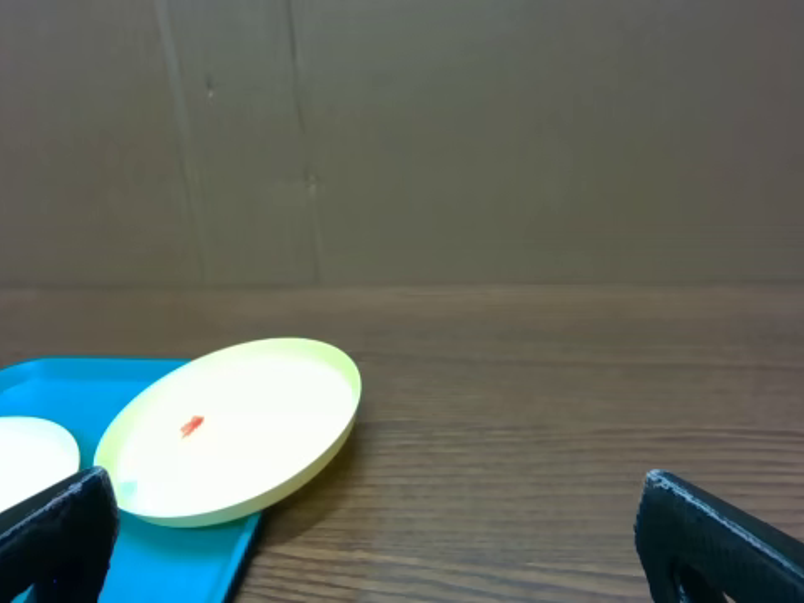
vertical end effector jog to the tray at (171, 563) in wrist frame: down by 18.9cm
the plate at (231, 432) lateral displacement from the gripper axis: left by 10.4cm
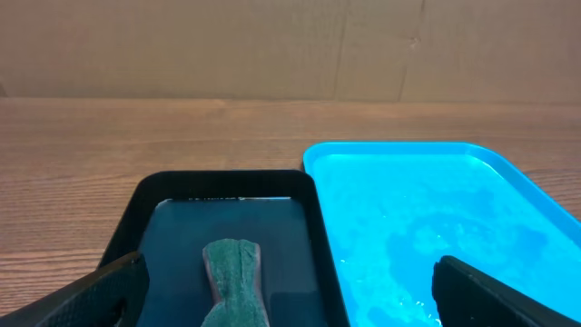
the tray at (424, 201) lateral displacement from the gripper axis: right by 16.6cm
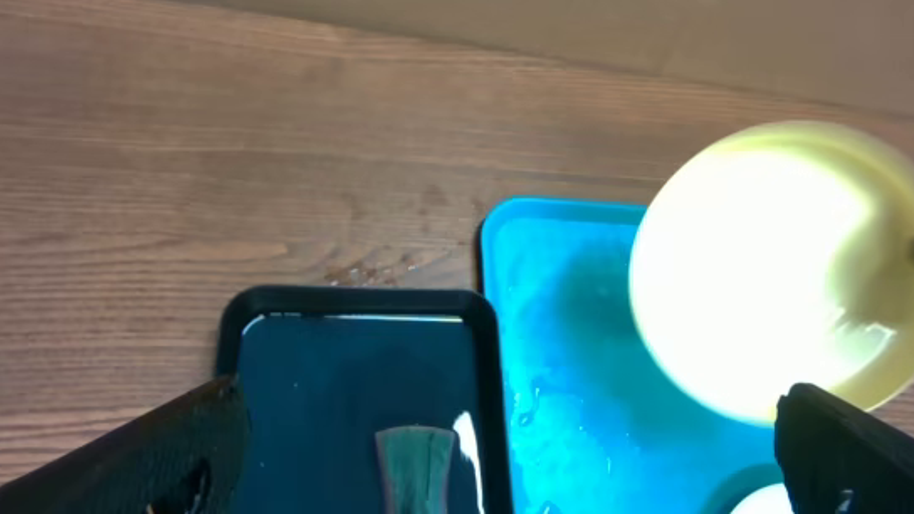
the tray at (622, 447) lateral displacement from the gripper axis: right by 8.4cm
